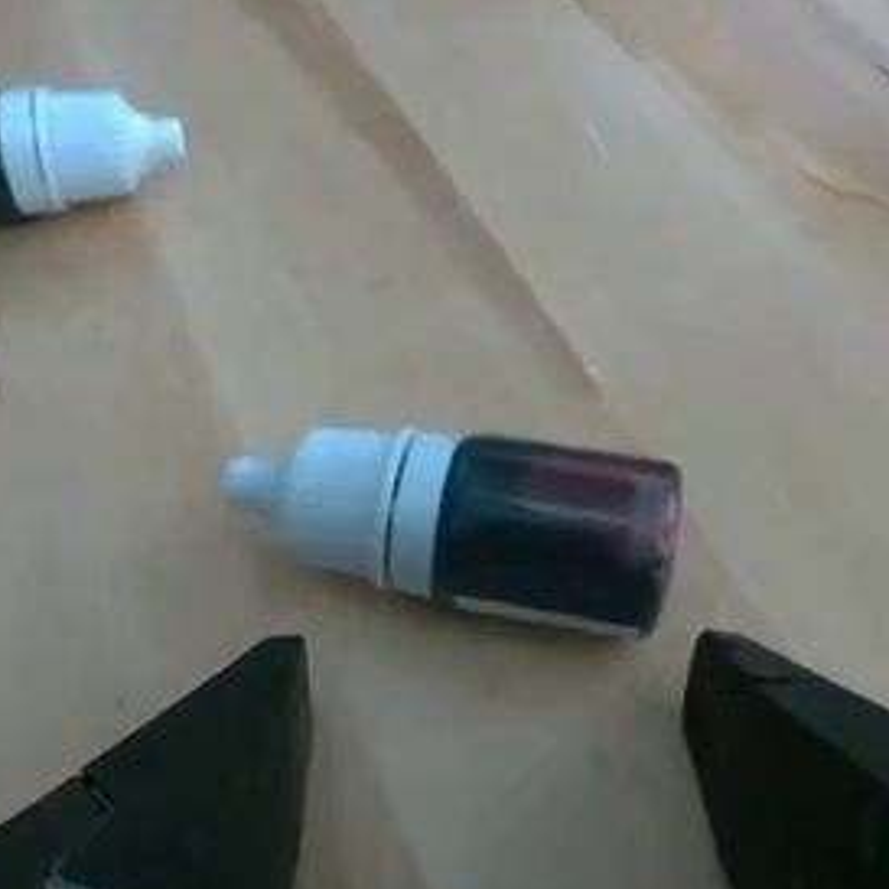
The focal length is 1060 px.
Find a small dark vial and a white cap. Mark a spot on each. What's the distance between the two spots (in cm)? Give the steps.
Small dark vial: at (561, 516), depth ≈ 10.2 cm
White cap: at (343, 493), depth ≈ 10.7 cm
Difference in the image plane ≈ 2.1 cm
Depth difference = 10.7 − 10.2 = 0.5 cm
Total distance = √(difference in the image plane² + depth difference²) = √(2.1² + 0.5²) = 2.2 cm
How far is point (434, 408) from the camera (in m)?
0.131
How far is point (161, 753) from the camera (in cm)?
7.8
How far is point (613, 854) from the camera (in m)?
0.103
